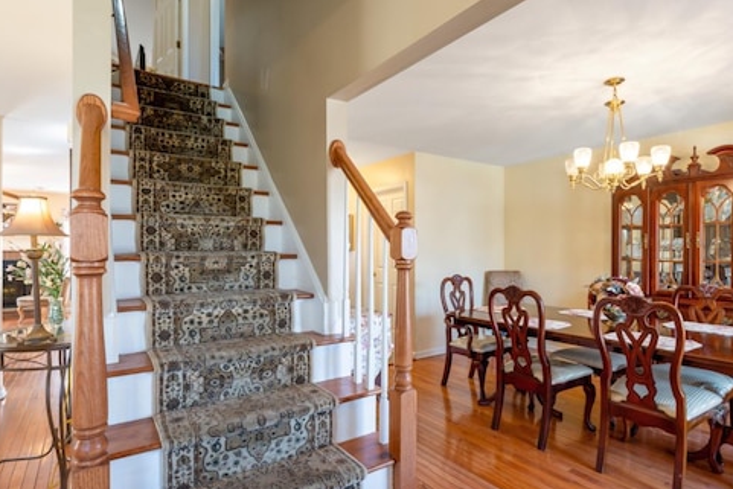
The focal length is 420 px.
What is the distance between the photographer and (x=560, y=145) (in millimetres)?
4453

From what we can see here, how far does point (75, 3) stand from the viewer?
174 cm

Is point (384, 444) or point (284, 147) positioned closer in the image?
point (384, 444)

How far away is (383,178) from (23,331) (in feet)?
13.0

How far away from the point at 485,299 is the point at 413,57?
416 centimetres

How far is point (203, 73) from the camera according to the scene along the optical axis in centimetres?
491

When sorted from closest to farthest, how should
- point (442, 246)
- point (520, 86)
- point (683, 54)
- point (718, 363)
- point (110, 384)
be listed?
point (110, 384), point (718, 363), point (683, 54), point (520, 86), point (442, 246)

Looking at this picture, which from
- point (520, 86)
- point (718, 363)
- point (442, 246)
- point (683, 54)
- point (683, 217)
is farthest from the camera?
point (442, 246)

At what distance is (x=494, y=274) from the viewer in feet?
17.3

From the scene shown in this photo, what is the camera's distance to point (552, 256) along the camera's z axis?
4968mm

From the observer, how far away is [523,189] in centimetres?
534

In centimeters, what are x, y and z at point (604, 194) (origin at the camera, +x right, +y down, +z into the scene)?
(260, -55, 445)

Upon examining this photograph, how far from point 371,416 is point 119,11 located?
2.62m

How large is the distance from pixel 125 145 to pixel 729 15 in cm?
348

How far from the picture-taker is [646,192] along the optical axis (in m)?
3.81

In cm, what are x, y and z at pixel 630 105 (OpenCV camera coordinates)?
(209, -109, 321)

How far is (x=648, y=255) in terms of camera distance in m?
3.78

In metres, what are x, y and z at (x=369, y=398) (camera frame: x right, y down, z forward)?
(0.02, 0.69, 1.89)

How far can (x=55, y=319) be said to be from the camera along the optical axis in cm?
251

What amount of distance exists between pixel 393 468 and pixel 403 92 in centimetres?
251

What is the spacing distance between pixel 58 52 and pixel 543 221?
15.7 feet

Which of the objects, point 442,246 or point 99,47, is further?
point 442,246
